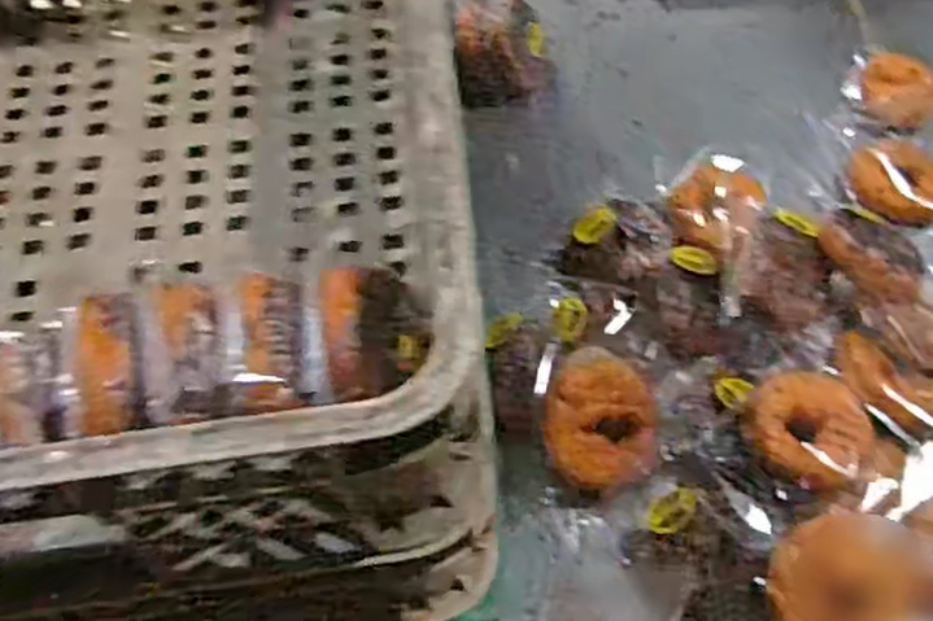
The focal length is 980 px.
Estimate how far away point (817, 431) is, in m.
0.723
